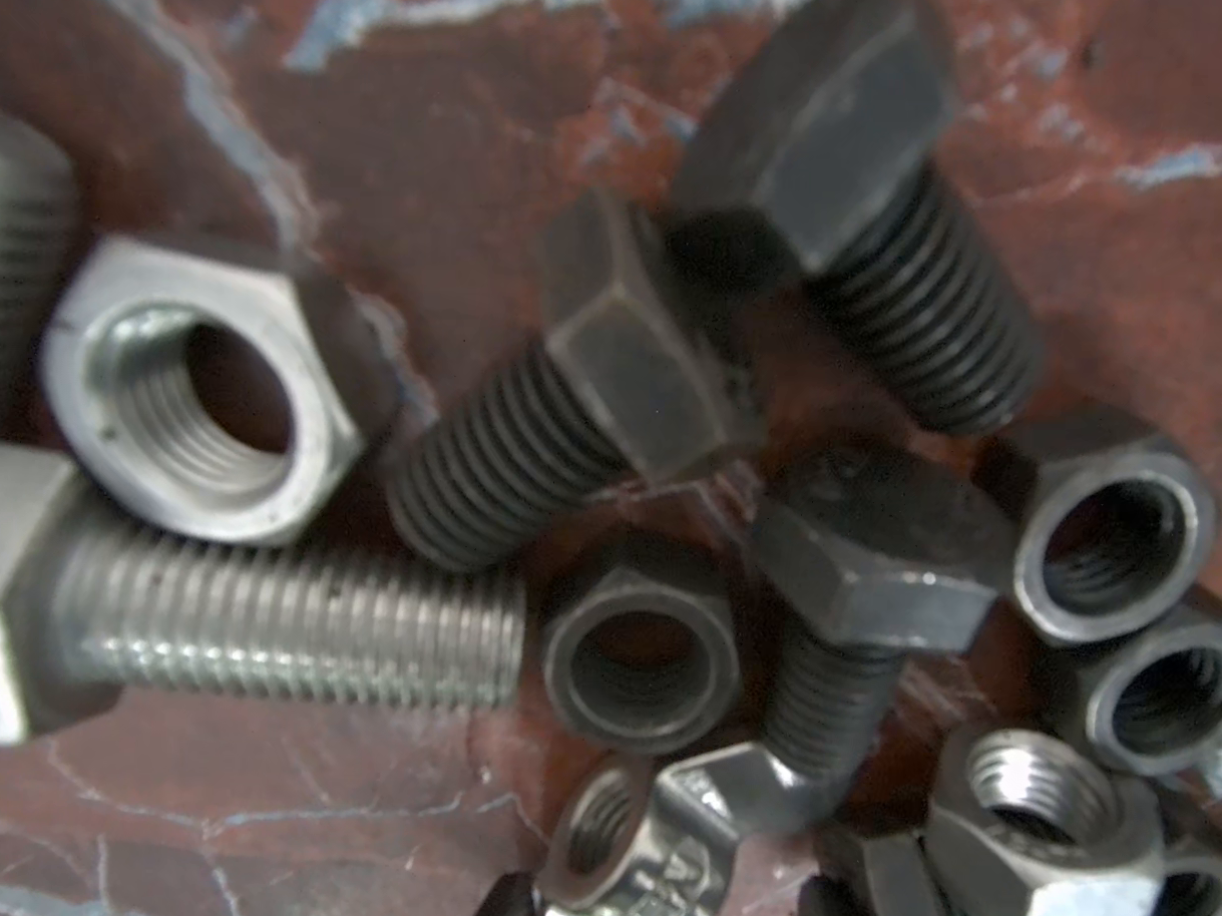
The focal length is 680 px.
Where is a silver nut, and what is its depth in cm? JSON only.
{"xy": [155, 288], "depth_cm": 5.4}
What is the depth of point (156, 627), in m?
0.061
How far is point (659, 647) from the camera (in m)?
0.080
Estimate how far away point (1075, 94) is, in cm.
6.1
